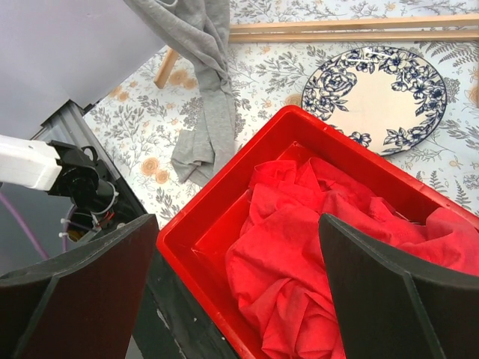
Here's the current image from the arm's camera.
**Question:** Approach-axis distance from fingertips to the red tray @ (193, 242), please.
**Answer:** 14.9 cm.

**Question:** Am I, at my fingertips, closer than 40 cm to the red cloth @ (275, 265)?
**Answer:** Yes.

**Question:** Left/right offset of the red tray with respect to the end effector?
**Answer:** Left by 7.4 cm.

